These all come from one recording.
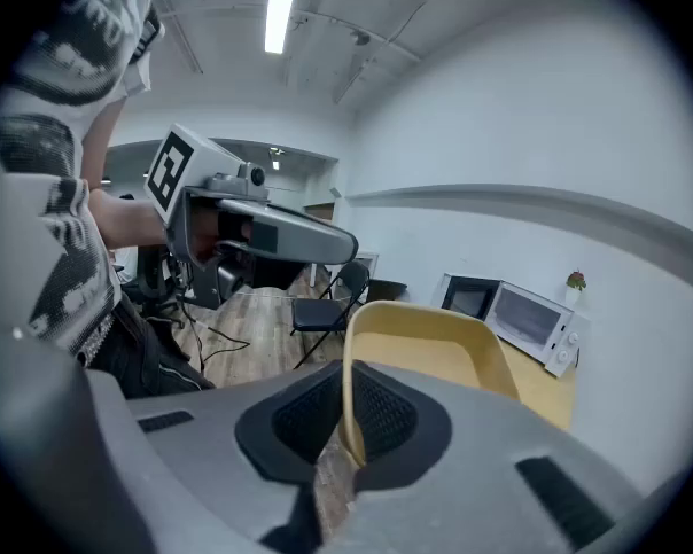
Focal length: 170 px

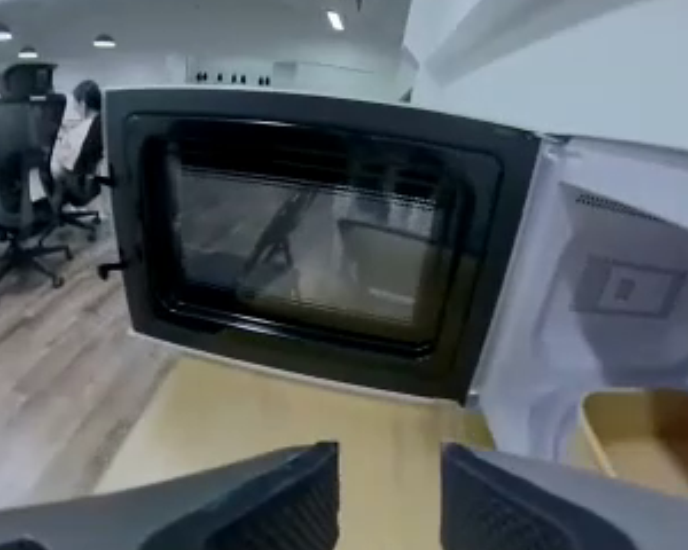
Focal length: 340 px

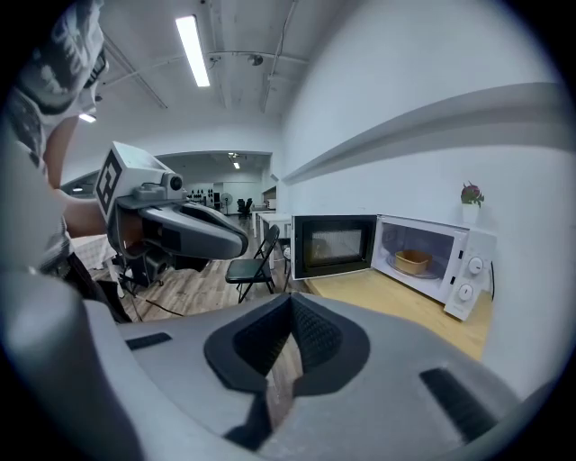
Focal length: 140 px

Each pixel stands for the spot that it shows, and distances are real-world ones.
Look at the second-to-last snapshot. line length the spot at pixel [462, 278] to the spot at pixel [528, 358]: 9 cm
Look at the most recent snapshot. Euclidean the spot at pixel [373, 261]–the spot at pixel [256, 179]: 494 cm
